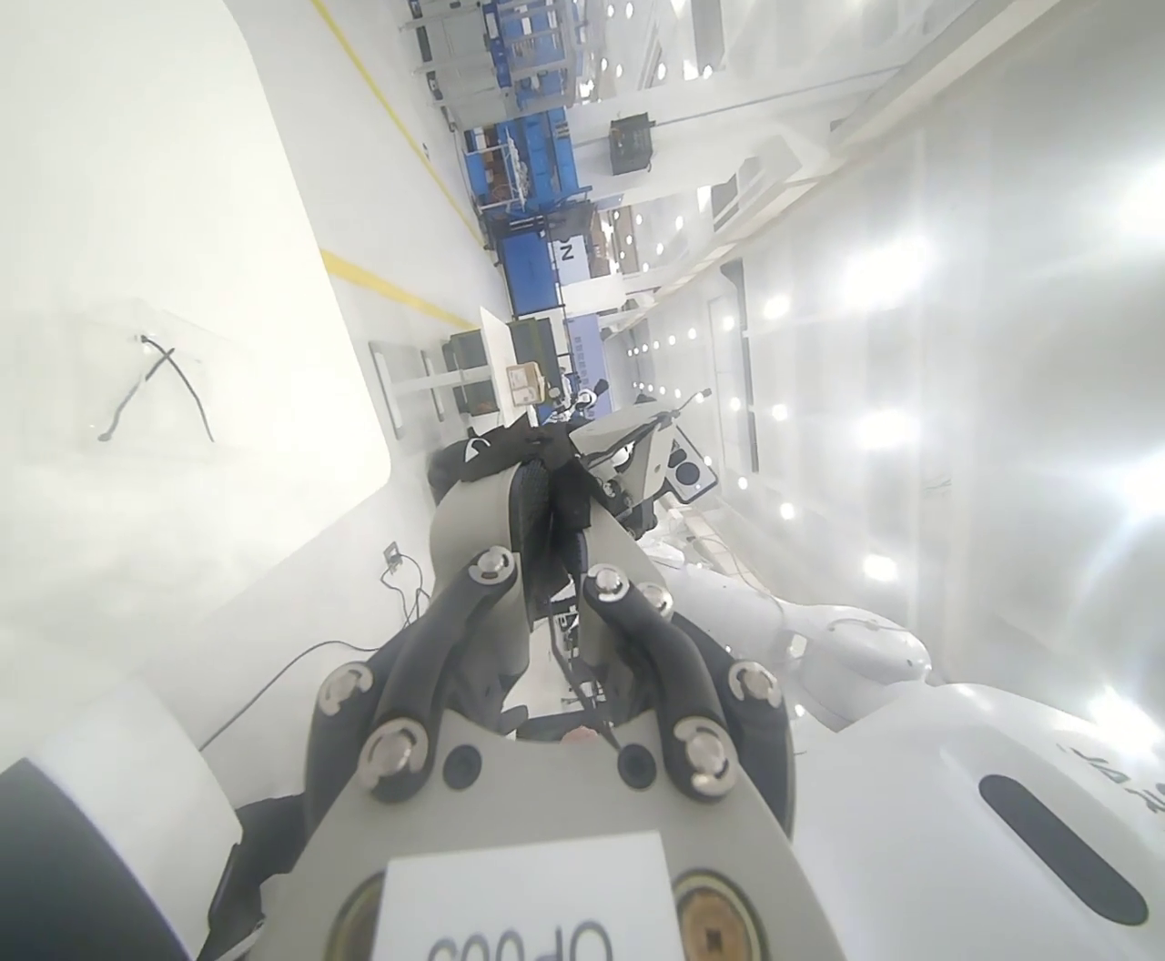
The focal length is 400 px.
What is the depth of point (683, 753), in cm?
5.9
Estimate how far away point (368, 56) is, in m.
2.683
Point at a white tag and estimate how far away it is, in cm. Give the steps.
Location: (592, 899)
Edges: (383, 896), (672, 896)
Span in the image = 672 - 383 = 289 px
Actual span ≈ 3.4 cm
Distance from the camera = focal length * actual span / span in the image = 400 * 3.4 / 289 = 4.7 cm
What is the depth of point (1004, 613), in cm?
319.1
